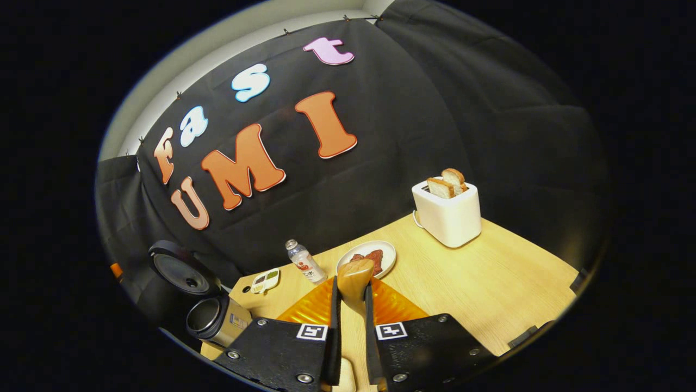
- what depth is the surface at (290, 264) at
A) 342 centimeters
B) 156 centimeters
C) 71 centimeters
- C)
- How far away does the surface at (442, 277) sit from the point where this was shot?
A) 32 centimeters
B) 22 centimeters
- A)
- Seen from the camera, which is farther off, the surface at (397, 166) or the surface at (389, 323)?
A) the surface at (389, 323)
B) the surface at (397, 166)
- B)
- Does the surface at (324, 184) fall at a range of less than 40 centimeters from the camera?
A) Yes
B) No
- B)
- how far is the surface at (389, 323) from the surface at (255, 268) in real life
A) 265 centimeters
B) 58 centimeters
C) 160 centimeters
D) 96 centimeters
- D)
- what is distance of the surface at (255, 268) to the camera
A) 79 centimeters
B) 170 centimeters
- A)
